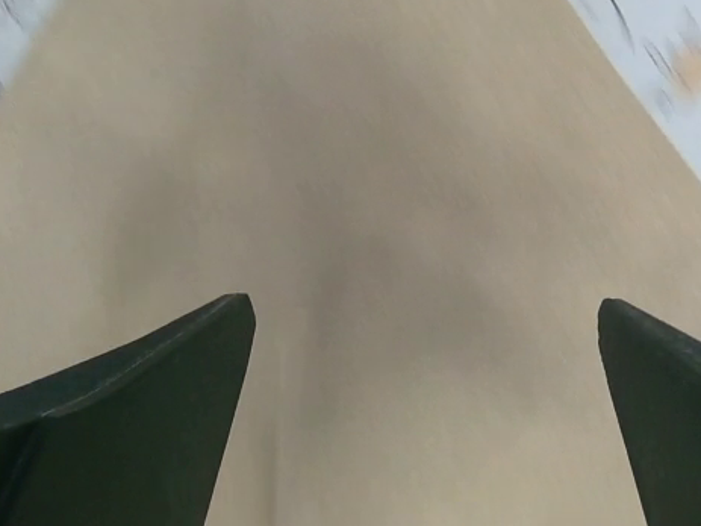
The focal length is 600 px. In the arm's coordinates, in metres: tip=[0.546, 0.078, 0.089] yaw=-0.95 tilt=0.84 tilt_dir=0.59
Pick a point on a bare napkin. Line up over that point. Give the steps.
Bare napkin: pixel (348, 144)
Where the gripper would land: (419, 284)
Error right in the image: about -0.025 m
Error up in the image: about 0.049 m
Image right, in the arm's axes = (cos(yaw), sin(yaw)) = (cos(-0.95), sin(-0.95)) = (0.582, -0.813)
Image up, in the arm's axes = (-sin(yaw), cos(yaw)) = (0.813, 0.582)
Move = error right * image right + error up * image up = -0.025 * (0.582, -0.813) + 0.049 * (0.813, 0.582) = (0.025, 0.049) m
Target = tip + move = (0.546, 0.078) + (0.025, 0.049) = (0.571, 0.127) m
Length of the move = sqrt(0.025^2 + 0.049^2) = 0.055 m
Already lined up (within 0.02 m)? 0.055 >= 0.02, so no
